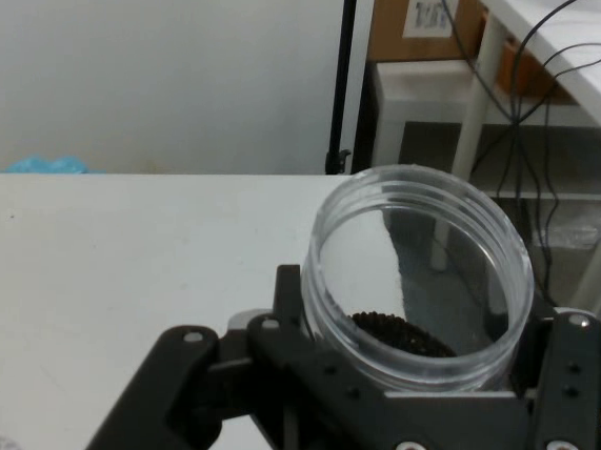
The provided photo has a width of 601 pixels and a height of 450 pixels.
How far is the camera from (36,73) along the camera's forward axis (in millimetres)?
1208

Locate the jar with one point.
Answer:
(418, 275)

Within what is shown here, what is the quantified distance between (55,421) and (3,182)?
40.5cm

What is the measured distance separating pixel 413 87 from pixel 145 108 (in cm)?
55.5

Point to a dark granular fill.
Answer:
[402, 333]

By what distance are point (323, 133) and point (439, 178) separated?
1163 mm

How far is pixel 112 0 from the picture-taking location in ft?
3.700

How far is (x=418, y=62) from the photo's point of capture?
1.435m

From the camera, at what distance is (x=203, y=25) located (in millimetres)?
1173

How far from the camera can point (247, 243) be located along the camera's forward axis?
0.830 metres

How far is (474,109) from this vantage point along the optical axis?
125.9cm

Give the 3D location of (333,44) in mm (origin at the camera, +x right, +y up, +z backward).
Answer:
(62, 346, -1221)

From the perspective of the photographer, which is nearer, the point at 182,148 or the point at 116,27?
the point at 116,27

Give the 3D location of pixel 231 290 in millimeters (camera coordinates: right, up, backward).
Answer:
(-84, -80, -767)

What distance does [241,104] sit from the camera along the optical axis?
128.8 centimetres

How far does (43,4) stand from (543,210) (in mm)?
1264

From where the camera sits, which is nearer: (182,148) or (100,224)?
(100,224)

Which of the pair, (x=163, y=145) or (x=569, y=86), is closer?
(x=569, y=86)

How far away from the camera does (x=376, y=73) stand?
1.405 metres
